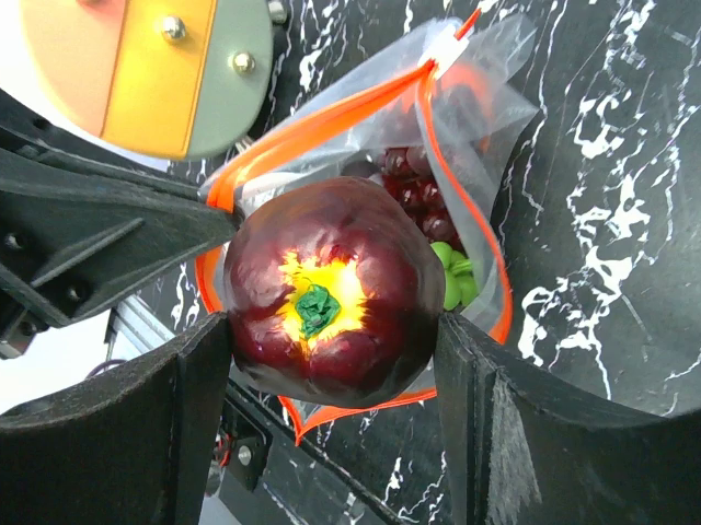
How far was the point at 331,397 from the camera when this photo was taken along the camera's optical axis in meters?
0.116

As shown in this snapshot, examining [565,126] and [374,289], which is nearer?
[374,289]

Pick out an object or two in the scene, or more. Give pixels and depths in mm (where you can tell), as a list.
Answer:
- zipper (329, 123): 163 mm
- bag (477, 104)
- maroon fruit (334, 289): 113 mm

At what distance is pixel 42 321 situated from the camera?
0.193 metres

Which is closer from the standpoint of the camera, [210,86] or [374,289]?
[374,289]

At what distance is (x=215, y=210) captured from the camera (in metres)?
0.184

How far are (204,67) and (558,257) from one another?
1.205 ft

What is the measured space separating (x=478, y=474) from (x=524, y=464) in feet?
0.091

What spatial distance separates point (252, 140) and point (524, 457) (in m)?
0.510

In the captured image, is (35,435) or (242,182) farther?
(242,182)

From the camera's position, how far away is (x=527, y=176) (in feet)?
1.109

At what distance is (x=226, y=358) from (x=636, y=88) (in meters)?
0.303

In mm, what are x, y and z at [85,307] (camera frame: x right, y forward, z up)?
(-108, 195, -19)

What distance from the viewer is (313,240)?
11.6cm

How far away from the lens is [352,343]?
11.2 cm

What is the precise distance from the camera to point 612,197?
29.9 cm

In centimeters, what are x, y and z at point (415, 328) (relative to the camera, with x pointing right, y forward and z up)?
(1.7, 12.0, -1.7)

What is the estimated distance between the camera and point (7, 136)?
0.172 m
